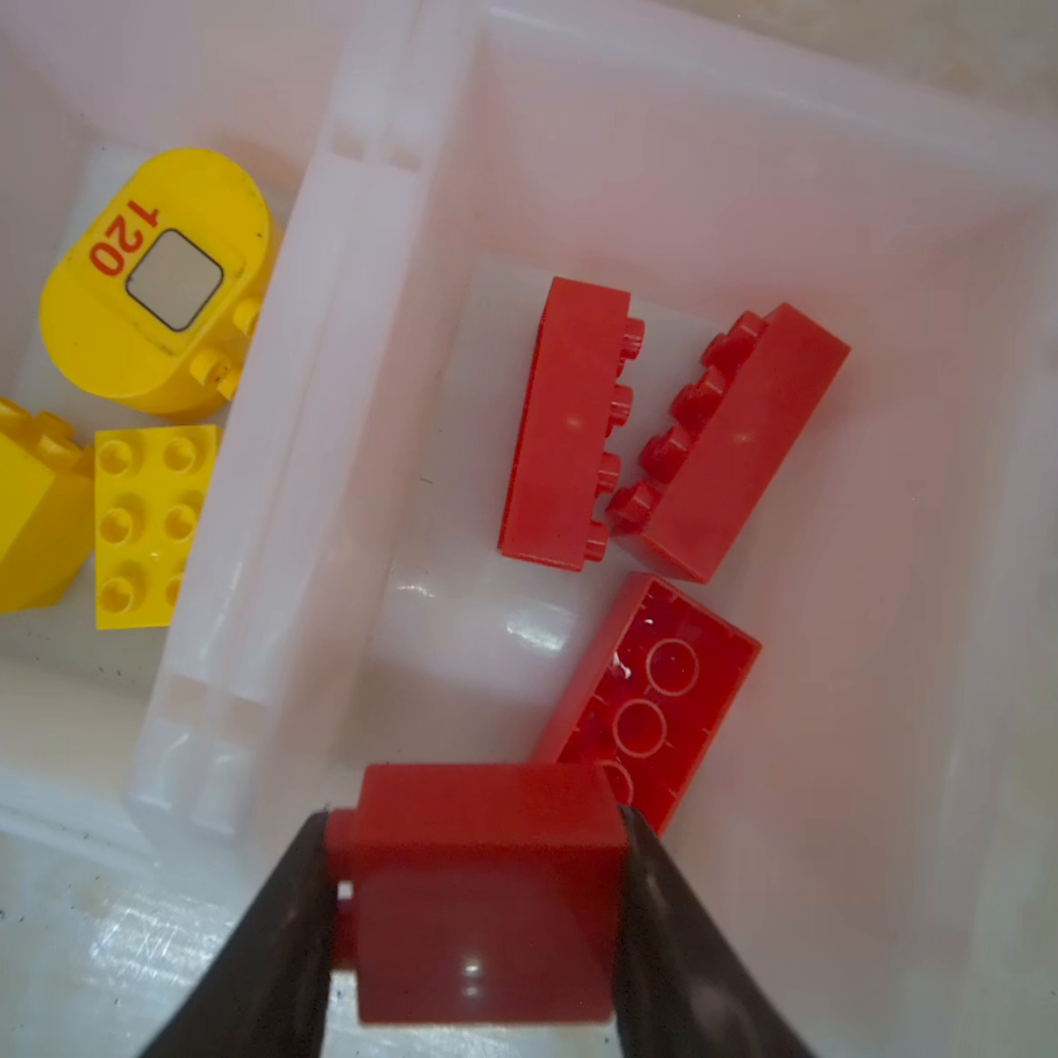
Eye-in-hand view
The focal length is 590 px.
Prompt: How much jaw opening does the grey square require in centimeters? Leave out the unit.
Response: 1.9

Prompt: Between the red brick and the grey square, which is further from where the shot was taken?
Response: grey square

